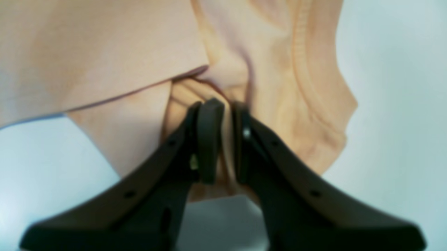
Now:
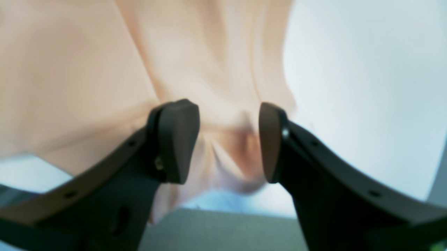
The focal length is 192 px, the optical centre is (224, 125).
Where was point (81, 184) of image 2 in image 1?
on the gripper
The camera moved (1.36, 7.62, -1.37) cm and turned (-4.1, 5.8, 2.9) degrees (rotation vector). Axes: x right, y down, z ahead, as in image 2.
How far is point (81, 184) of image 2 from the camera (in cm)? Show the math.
Same point in image 1: it moves with the camera, so can't triangulate
Depth ≈ 5.8 cm
